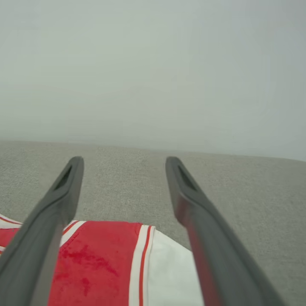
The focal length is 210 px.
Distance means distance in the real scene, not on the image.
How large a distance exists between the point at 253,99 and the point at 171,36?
0.871 feet

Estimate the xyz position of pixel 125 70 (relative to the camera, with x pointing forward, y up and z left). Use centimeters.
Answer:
(54.1, 22.0, 7.2)

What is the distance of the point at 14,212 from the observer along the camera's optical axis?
283mm

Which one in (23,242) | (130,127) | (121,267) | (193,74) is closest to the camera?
(23,242)

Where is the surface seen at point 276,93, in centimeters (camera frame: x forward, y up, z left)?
(56.4, 14.9, -31.1)

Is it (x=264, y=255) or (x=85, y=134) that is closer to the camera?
(x=264, y=255)

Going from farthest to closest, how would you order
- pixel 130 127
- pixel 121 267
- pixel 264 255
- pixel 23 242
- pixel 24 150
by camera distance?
pixel 130 127
pixel 24 150
pixel 264 255
pixel 121 267
pixel 23 242

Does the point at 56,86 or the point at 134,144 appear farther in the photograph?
the point at 134,144

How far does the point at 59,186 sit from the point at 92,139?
597mm

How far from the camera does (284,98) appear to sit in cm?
56.9

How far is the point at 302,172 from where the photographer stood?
1.436ft

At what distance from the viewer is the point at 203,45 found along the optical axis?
0.510 m

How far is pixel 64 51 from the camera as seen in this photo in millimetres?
519

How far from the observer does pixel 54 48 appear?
1.693ft

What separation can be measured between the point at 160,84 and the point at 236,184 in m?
0.322

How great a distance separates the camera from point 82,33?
0.498m

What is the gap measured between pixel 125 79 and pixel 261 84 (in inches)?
13.55

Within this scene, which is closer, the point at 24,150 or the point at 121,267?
the point at 121,267

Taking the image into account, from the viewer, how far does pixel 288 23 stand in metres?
0.483

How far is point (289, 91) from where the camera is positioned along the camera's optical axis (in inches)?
21.99

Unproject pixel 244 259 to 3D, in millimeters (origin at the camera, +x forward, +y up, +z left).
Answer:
(65, -32, -27)

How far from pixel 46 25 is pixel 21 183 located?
41.4cm

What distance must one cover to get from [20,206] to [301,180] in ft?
1.612
